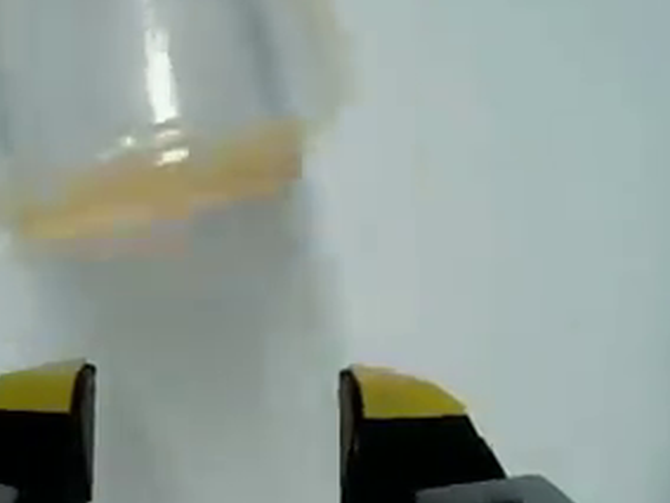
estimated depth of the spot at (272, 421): 0.174 meters
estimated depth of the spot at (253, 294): 0.172 meters
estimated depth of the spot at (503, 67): 0.204 meters
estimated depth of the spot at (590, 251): 0.214 meters
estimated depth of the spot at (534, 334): 0.204 meters
